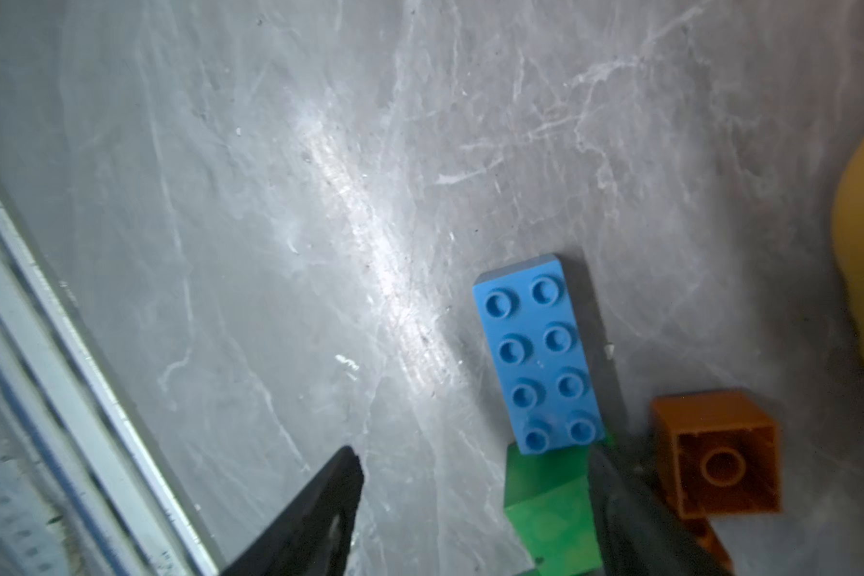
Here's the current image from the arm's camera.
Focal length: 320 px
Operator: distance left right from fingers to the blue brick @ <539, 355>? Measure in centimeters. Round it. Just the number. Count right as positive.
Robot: 3
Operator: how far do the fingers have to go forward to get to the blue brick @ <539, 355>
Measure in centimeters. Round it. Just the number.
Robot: 3
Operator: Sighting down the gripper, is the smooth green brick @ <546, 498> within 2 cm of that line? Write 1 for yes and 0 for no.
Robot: 0
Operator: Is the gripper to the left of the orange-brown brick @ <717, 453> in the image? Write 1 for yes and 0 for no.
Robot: 1
